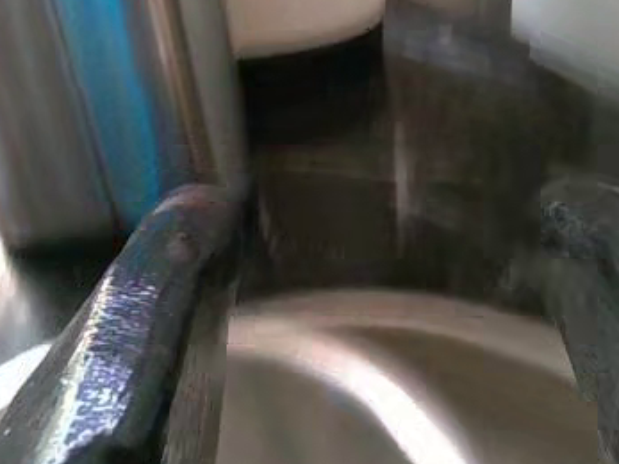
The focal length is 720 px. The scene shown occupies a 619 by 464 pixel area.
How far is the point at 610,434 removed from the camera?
0.082m

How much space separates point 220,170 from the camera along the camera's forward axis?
0.289m

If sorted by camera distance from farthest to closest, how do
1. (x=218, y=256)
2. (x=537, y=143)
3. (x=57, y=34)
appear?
(x=537, y=143) → (x=57, y=34) → (x=218, y=256)

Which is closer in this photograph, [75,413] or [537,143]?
[75,413]

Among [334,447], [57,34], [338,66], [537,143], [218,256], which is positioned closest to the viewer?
[218,256]

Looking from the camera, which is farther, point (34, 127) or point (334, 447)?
point (34, 127)

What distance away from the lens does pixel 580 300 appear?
8.6 cm

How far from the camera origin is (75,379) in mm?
62

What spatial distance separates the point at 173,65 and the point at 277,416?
14.8 cm

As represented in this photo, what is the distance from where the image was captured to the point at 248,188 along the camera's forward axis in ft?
1.017

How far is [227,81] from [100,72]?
5.0 centimetres

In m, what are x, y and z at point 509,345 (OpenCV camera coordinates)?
(0.049, 0.028, 0.177)

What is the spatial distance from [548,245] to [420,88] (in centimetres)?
31.3

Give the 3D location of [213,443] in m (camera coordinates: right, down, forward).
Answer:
(-0.011, 0.023, 0.081)

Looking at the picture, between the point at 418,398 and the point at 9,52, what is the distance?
7.26 inches

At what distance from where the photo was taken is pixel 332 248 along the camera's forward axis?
277 mm

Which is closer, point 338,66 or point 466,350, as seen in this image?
point 466,350

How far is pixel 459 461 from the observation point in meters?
0.143

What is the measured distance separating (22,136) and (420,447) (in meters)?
0.192

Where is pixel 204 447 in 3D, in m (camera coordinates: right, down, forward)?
(-0.011, 0.022, 0.076)

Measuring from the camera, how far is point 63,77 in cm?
25.2

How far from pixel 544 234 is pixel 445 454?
0.065 meters

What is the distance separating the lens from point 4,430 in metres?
0.062
